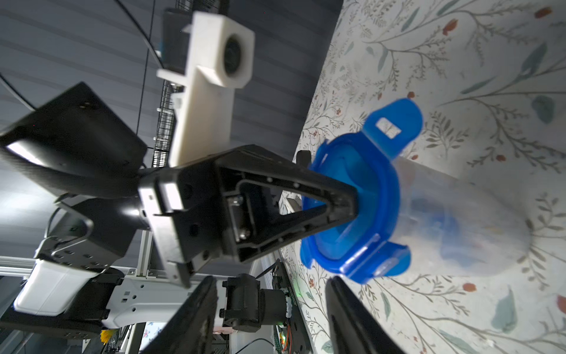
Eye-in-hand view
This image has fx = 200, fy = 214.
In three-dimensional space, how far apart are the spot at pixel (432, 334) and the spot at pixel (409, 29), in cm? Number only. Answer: 35.5
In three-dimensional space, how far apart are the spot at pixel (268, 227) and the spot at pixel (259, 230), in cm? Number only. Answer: 0.6
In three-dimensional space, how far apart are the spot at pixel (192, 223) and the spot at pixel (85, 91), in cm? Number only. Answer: 11.1
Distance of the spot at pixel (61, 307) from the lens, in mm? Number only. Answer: 251
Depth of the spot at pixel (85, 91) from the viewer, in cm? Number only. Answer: 13.0
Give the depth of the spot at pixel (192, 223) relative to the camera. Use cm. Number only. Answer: 10.8
